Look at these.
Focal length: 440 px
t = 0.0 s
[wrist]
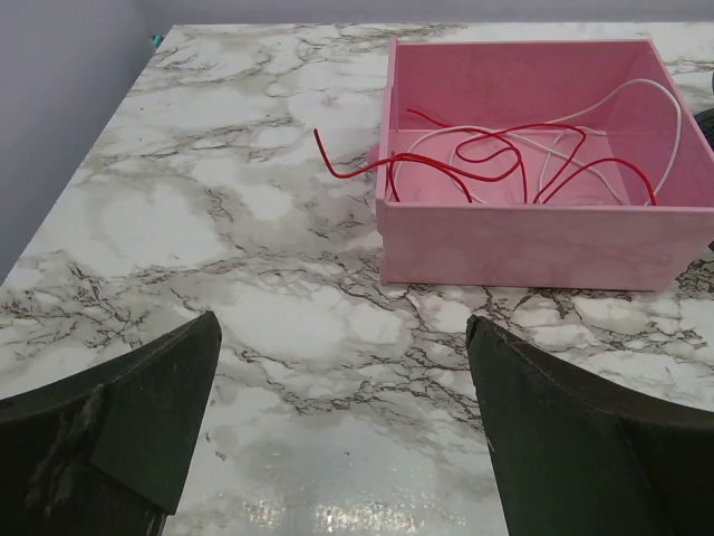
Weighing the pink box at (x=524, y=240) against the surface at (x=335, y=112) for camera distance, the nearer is the pink box at (x=524, y=240).
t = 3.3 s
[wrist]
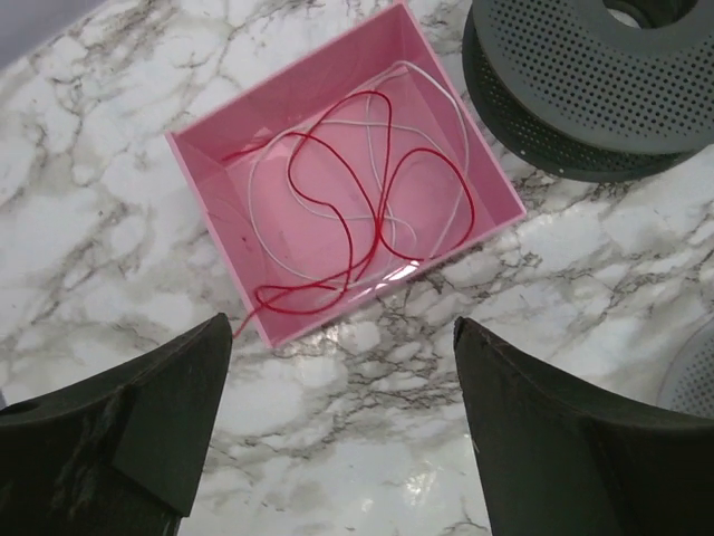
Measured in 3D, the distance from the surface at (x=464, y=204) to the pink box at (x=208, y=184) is 0.18 m.
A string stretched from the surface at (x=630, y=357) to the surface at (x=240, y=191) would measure 0.31 m.
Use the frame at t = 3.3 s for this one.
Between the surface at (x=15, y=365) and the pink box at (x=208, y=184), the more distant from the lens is the surface at (x=15, y=365).
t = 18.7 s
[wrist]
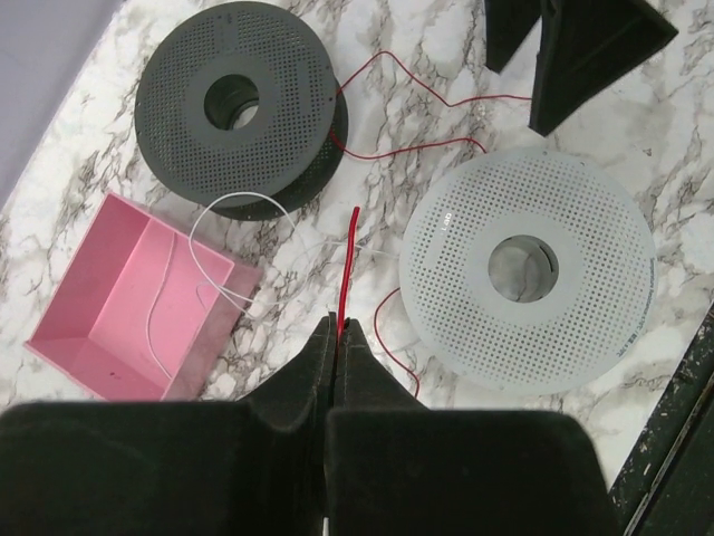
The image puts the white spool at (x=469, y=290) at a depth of 0.35 m.
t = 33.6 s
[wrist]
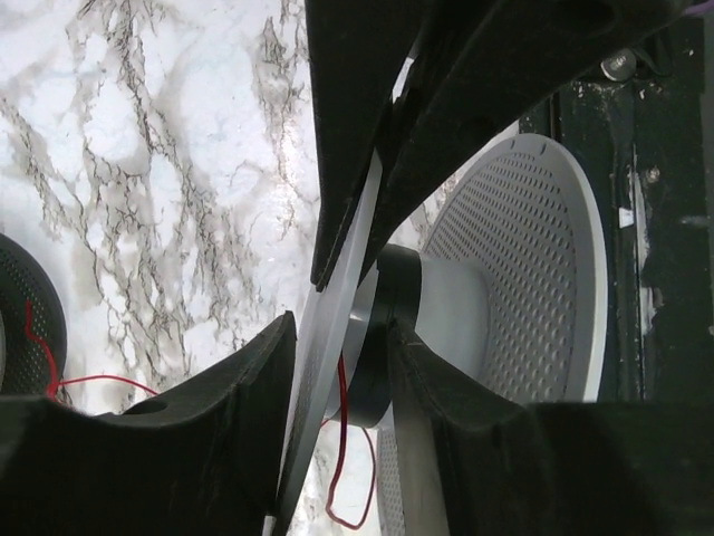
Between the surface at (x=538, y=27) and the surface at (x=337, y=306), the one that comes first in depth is the surface at (x=538, y=27).
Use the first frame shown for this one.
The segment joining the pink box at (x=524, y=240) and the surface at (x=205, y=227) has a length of 0.21 m.
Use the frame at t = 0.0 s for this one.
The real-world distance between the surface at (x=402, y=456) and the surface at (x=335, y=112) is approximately 0.28 m.
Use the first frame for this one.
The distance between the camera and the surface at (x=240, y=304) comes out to 0.27 m.
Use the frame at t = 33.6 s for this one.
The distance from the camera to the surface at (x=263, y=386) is 0.10 m.
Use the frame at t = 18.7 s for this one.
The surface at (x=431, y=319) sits 0.36 m from the camera.
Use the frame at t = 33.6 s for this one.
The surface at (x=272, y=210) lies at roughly 0.35 m from the camera.
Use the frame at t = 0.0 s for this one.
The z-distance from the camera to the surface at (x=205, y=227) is 0.30 m.
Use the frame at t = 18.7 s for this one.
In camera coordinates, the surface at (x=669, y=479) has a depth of 0.38 m.
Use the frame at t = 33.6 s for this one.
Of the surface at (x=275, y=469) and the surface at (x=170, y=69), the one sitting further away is the surface at (x=170, y=69).
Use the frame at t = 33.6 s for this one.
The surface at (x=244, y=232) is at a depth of 0.35 m.
